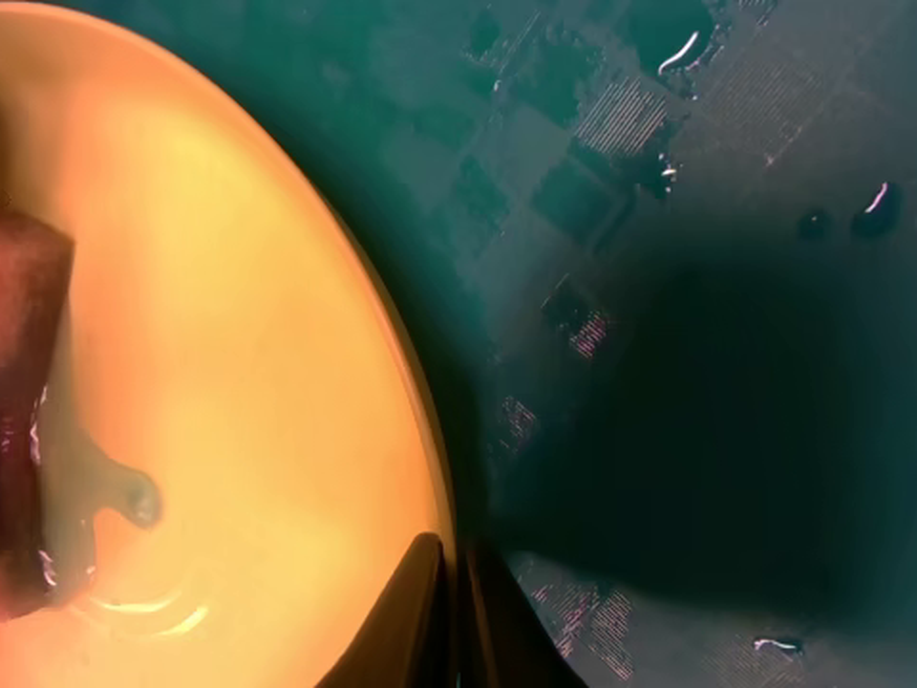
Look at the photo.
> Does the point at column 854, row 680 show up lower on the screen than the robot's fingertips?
yes
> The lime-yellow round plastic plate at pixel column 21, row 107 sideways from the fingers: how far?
left 8.9 cm
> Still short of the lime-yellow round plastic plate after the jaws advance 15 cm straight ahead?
no
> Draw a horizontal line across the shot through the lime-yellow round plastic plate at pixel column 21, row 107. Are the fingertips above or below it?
below
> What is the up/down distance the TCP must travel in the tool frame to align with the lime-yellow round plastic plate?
up 6.2 cm
